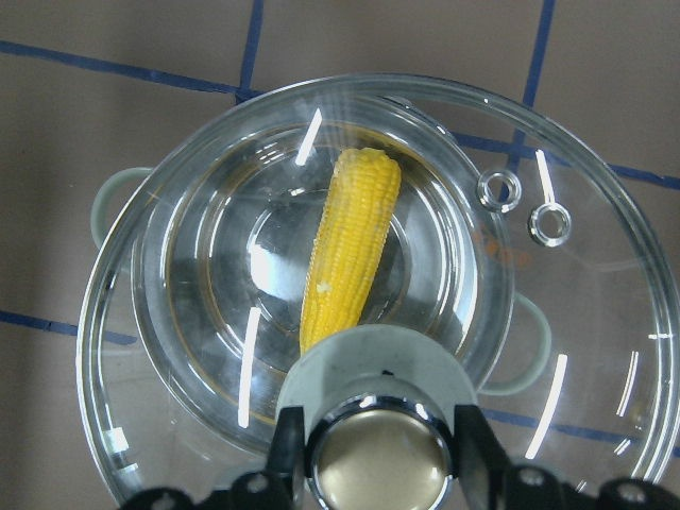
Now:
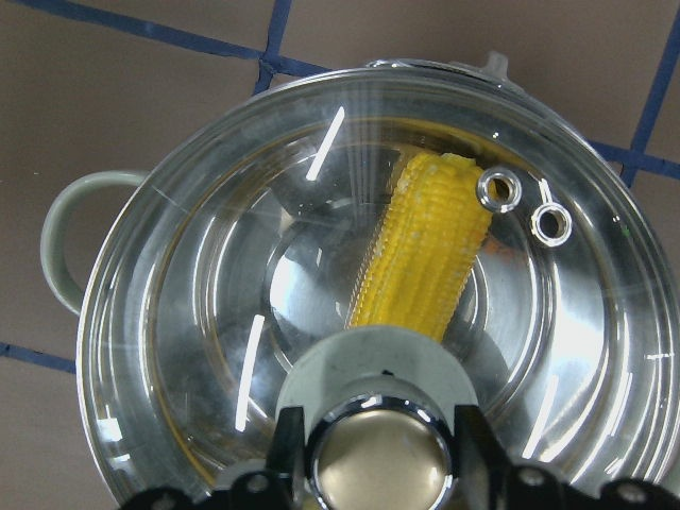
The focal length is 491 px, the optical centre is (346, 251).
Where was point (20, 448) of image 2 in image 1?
[60, 406]
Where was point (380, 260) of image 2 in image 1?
[324, 224]
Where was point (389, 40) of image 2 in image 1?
[329, 74]
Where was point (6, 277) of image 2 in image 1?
[49, 267]
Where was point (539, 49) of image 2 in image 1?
[438, 74]
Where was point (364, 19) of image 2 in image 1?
[310, 60]
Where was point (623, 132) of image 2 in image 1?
[506, 130]
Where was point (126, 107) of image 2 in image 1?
[139, 133]
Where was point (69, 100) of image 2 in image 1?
[95, 130]
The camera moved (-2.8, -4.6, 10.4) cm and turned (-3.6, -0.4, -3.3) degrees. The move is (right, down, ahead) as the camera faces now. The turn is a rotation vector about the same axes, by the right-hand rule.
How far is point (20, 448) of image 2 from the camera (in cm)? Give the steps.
Match in image 1: (60, 406)
Lens distortion: small
Without the rotation = (60, 406) rotated by (3.6, 0.4, 3.3) degrees = (62, 356)
Shift in y = 356 - 448 = -92 px
Pixels from centre = 356 - 251 = 105 px
Depth = (focal length · move down - pixels from centre · move ahead) / shift = (491 · (-4.6) - 105 · 10.4) / (-92) = (-2258.6 - 1092) / (-92) = -3350.6 / (-92) = 36.4 cm
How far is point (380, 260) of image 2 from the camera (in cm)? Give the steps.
Match in image 1: (324, 224)
Lens distortion: small
Without the rotation = (324, 224) rotated by (3.6, 0.4, 3.3) degrees = (330, 192)
Shift in y = 192 - 260 = -68 px
Pixels from centre = 192 - 251 = -59 px
Depth = (focal length · move down - pixels from centre · move ahead) / shift = (491 · (-4.6) - (-59) · 10.4) / (-68) = (-2258.6 - (-613.6)) / (-68) = -1645 / (-68) = 24.2 cm
